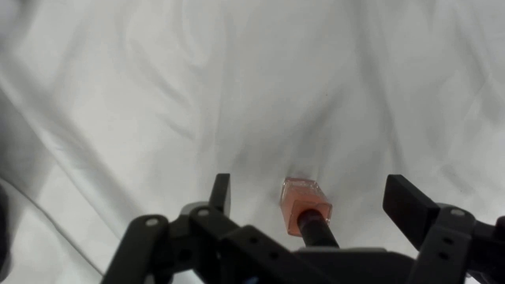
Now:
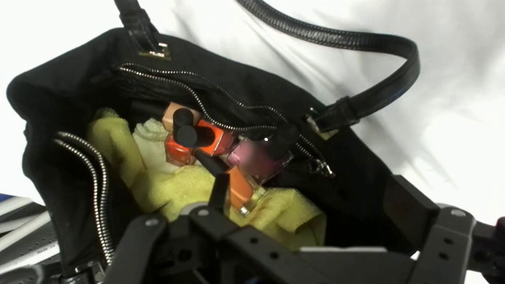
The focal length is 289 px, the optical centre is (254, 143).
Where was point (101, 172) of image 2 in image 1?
out of view
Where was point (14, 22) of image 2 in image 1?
out of view
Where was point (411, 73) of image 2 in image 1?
out of view
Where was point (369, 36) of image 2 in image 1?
out of view
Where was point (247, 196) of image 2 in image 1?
out of view
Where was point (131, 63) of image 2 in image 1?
out of view
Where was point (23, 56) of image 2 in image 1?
out of view
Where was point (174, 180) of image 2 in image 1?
out of view
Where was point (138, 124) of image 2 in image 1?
out of view
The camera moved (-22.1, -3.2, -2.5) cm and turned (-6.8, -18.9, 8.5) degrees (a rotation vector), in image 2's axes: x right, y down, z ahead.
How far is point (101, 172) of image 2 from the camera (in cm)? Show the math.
Match in image 1: out of view, so can't triangulate
Estimated depth ≈ 20.1 cm
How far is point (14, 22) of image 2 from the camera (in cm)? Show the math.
Match in image 1: out of view, so can't triangulate
Estimated depth ≈ 32.8 cm
